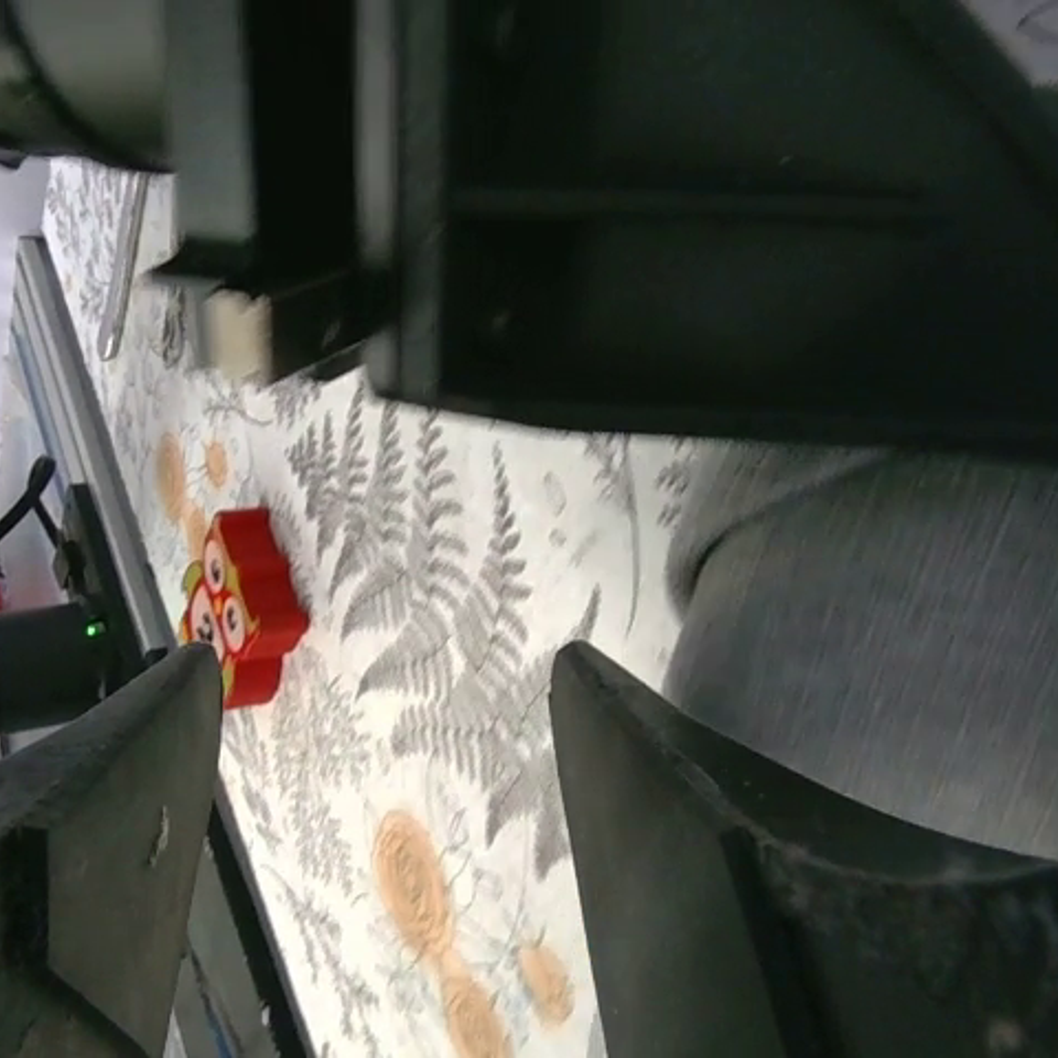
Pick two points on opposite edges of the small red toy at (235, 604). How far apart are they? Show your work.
True size: about 6.3 cm
Edges: (208, 529), (269, 699)
Size in pixels = sqrt((269 - 208)^2 + (699 - 529)^2) = 181 px
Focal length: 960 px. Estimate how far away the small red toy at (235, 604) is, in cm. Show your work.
Depth = focal length * true size / size in pixels = 960 * 6.3 / 181 = 33.4 cm
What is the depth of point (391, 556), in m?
0.26
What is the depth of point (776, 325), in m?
0.10
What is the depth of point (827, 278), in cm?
9.3
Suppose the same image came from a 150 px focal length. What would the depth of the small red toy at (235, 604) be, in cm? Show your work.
Depth = focal length * true size / size in pixels = 150 * 6.3 / 181 = 5.2 cm
